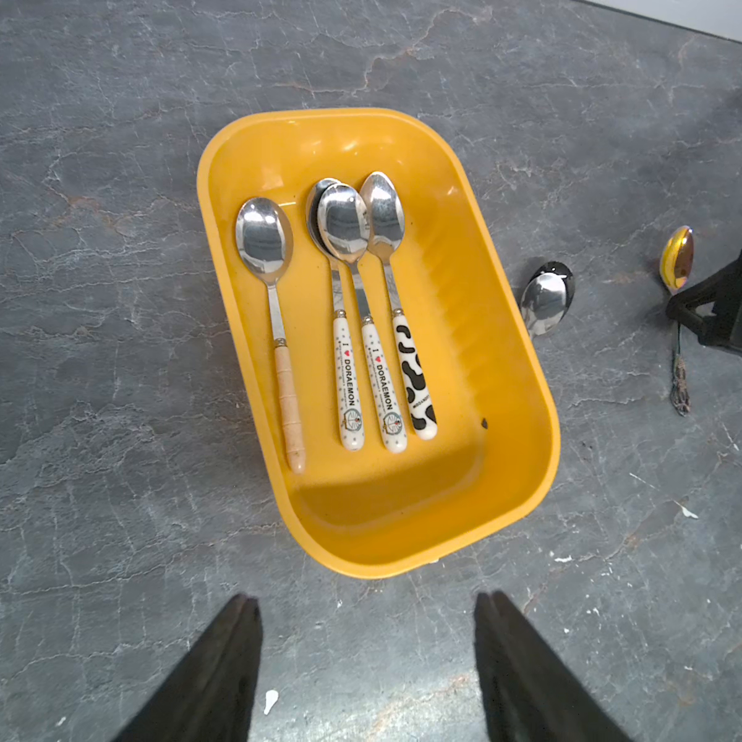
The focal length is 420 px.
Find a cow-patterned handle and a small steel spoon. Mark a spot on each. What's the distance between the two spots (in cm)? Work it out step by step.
Cow-patterned handle: at (417, 390), depth ≈ 27.8 cm
Small steel spoon: at (343, 225), depth ≈ 28.2 cm
Difference in the image plane ≈ 11.6 cm
Depth difference = 28.2 - 27.8 = 0.4 cm
Total distance = √(difference in the image plane² + depth difference²) = √(11.6² + 0.4²) = 11.6 cm
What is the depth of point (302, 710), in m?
0.227
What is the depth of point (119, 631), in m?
0.215
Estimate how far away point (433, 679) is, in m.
0.249
